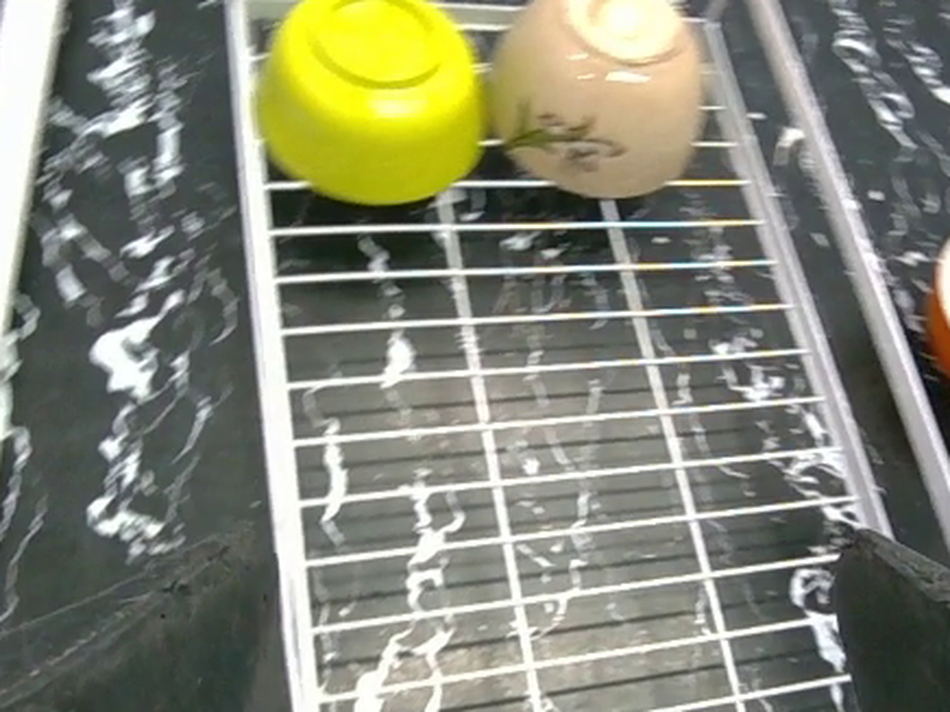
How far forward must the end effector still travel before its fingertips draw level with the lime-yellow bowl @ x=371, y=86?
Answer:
29.9 centimetres
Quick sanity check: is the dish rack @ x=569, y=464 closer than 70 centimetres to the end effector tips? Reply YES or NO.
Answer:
YES
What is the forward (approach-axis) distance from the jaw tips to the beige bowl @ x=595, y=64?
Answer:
32.7 centimetres
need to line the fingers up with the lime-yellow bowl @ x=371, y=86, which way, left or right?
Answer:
Left
